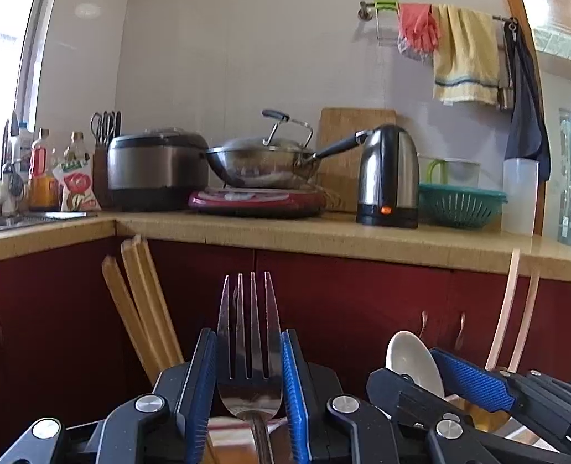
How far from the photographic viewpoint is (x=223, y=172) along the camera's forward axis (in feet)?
2.796

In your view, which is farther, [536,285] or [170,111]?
[170,111]

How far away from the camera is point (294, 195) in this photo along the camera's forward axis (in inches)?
30.67

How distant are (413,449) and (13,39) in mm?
1587

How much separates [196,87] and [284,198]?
78.7cm

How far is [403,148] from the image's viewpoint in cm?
69.3

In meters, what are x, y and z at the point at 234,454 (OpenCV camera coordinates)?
(-0.021, 0.104, 0.134)

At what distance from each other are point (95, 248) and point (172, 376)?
686 millimetres

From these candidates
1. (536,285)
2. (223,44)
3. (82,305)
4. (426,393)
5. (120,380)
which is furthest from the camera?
(223,44)

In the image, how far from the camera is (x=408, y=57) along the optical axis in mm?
1011

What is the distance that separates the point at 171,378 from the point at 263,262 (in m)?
0.547

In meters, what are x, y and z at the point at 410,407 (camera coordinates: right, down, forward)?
(0.051, 0.067, 0.114)

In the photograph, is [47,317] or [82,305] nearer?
[47,317]

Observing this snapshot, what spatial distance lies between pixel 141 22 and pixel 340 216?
4.304ft

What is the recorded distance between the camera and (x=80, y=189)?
2.825ft

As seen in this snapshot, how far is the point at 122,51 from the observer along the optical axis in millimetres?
1337

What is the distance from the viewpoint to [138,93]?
4.366 ft

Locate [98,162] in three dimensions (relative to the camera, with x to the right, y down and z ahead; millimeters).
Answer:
(-590, -232, 959)

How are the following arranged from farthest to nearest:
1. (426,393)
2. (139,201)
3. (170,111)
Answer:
(170,111)
(139,201)
(426,393)

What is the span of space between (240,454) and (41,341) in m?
0.586

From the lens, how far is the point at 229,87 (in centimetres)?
120.8

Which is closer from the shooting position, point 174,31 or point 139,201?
point 139,201

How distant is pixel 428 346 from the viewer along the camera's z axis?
0.550 m
